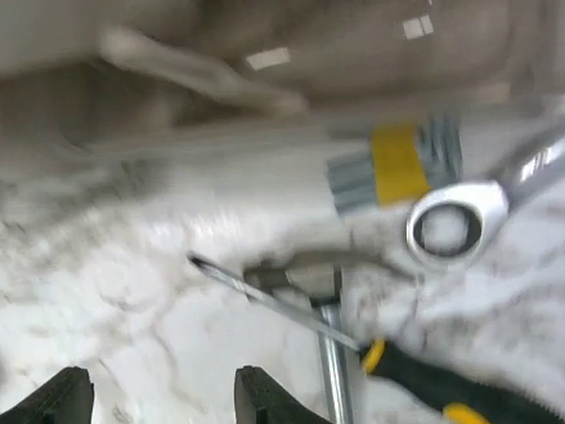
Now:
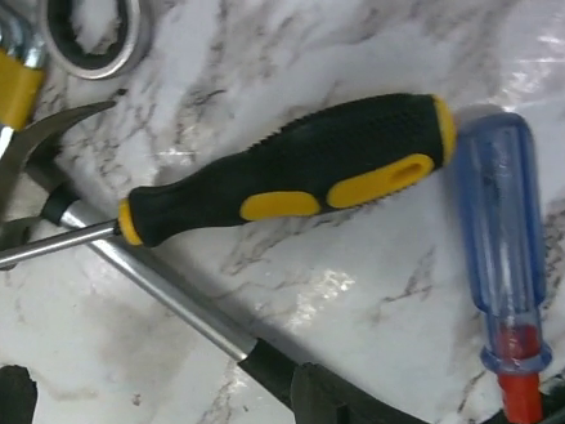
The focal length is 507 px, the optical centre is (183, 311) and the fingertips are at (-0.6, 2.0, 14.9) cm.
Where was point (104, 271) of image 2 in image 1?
[300, 350]
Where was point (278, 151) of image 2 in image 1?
[498, 397]
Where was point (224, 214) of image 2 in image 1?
[435, 400]
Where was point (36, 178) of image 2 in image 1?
[335, 272]
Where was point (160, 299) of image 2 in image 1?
[329, 395]
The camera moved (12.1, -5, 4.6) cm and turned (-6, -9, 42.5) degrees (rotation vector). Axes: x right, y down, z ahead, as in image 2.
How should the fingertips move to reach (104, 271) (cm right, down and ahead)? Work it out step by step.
Same point in image 1: (300, 350)
Lens distortion: small
Corrected for the turn = (300, 350) rotated by (6, 9, -42.5) degrees = (357, 178)
Parallax in x = 357 - 104 = 253 px
Pixels from centre = 357 - 183 = 174 px
Depth = (focal length · move right - pixels from centre · move ahead) / parallax = (507 · 12.1 - 174 · 4.6) / 253 = (6134.7 - 800.4) / 253 = 5334.3 / 253 = 21.1 cm
Right of the camera = (x - centre x) · depth / focal length = (104 - 183) · 21.1 / 507 = -3.3 cm
Down from the camera = (y - centre y) · depth / focal length = (271 - 311) · 21.1 / 507 = -1.7 cm
From the fingertips = (right, down, depth) - fingertips = (-3.3, -1.7, 21.1) - (-0.6, 2.0, 14.9) = (-2.7, -3.7, 6.2) cm
If I closed now, would that point be between the fingertips? no
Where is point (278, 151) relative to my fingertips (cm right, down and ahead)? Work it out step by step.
Same point in image 1: (498, 397)
Lens distortion: small
Corrected for the turn = (498, 397) rotated by (6, 9, -42.5) degrees = (571, 58)
Parallax in x = 571 - 278 = 293 px
Pixels from centre = 571 - 183 = 388 px
Depth = (focal length · move right - pixels from centre · move ahead) / parallax = (507 · 12.1 - 388 · 4.6) / 293 = (6134.7 - 1784.8) / 293 = 4349.9 / 293 = 14.8 cm
Right of the camera = (x - centre x) · depth / focal length = (278 - 183) · 14.8 / 507 = 2.8 cm
Down from the camera = (y - centre y) · depth / focal length = (151 - 311) · 14.8 / 507 = -4.7 cm
From the fingertips = (right, down, depth) - fingertips = (2.8, -4.7, 14.8) - (-0.6, 2.0, 14.9) = (3.4, -6.7, -0.1) cm
If I closed now, would that point be between the fingertips? no
